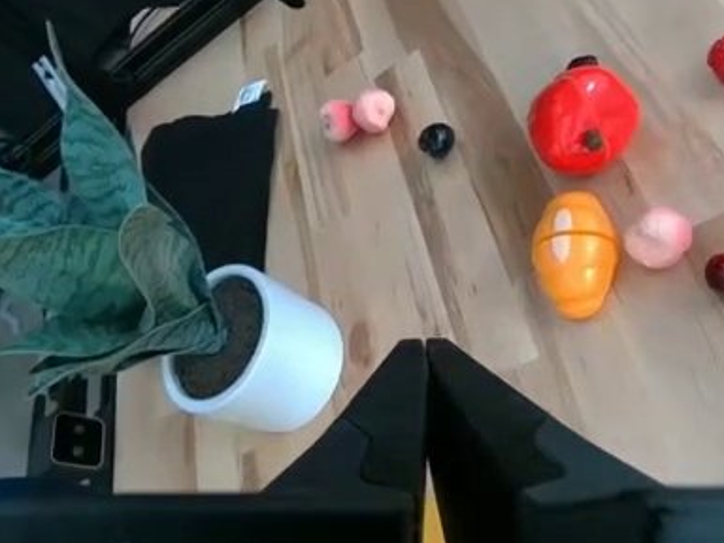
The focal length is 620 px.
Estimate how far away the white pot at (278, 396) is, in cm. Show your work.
Actual span ≈ 8.8 cm
Opposite edges: (223, 419), (293, 294)
Span in pixels = √((293 − 223)² + (419 − 294)²) = 143 px
Distance from the camera = focal length × actual span ÷ span in pixels = 620 × 8.8 ÷ 143 = 38.2 cm
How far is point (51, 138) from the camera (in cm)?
83.4
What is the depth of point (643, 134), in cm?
35.9
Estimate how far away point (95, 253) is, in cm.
29.1
